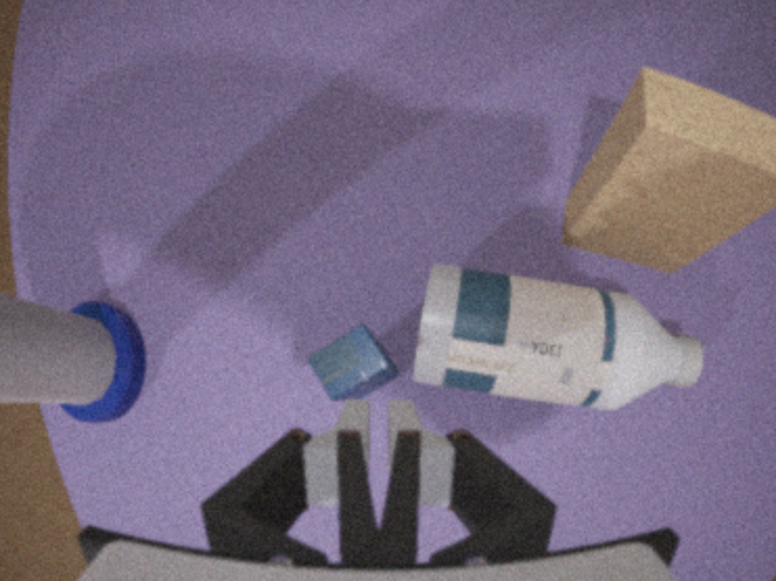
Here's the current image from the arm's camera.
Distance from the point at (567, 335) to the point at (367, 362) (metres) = 0.095
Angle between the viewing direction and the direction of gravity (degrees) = 15
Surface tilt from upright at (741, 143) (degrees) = 90
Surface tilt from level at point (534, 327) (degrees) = 1
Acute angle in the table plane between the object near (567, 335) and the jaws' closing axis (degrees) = 11
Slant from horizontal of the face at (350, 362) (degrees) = 0
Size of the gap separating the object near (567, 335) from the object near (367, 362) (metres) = 0.010
